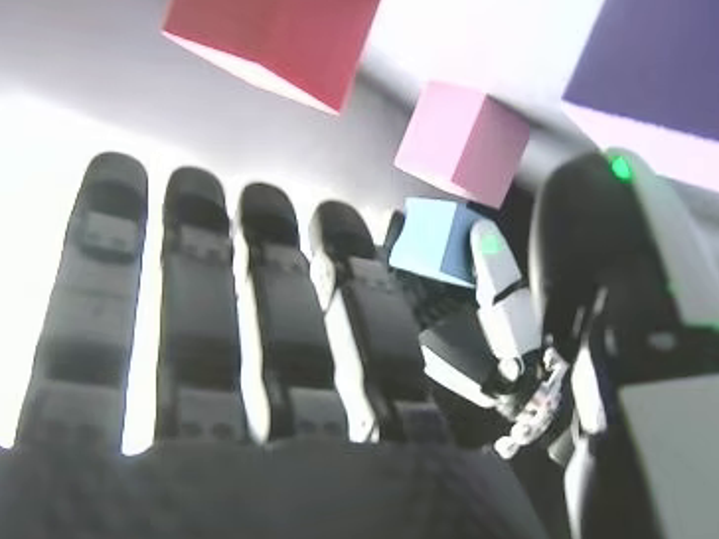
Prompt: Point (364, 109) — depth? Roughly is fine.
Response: roughly 59 centimetres

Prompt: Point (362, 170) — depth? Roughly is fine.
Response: roughly 62 centimetres

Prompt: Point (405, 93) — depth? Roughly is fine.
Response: roughly 55 centimetres

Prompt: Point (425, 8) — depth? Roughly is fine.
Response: roughly 31 centimetres

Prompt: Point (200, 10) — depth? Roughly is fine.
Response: roughly 28 centimetres

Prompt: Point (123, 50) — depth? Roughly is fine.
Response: roughly 42 centimetres

